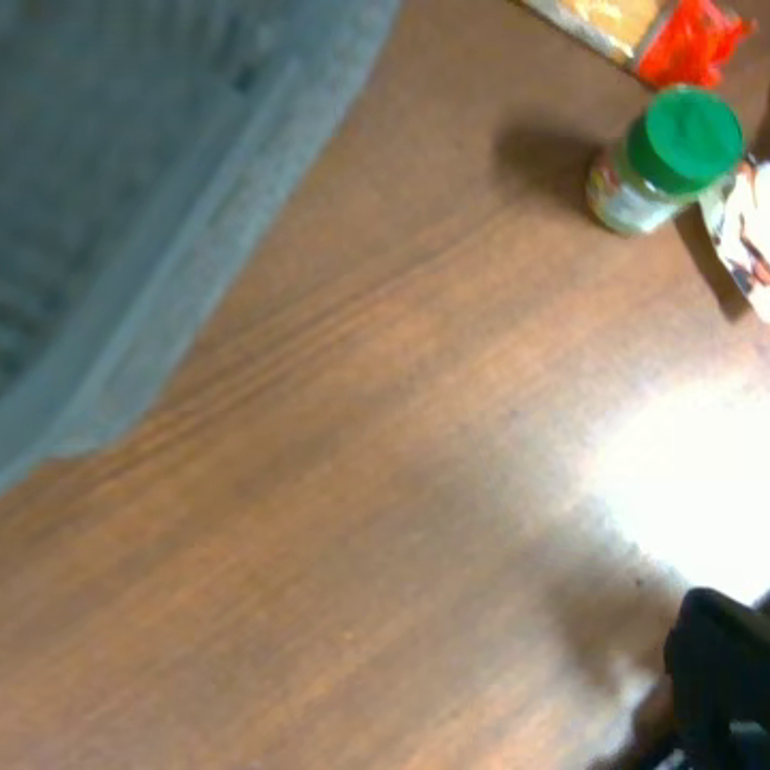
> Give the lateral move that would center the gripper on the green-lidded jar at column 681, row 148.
It's 21.5 cm to the right.
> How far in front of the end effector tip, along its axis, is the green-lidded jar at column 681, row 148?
It's 37.8 cm.
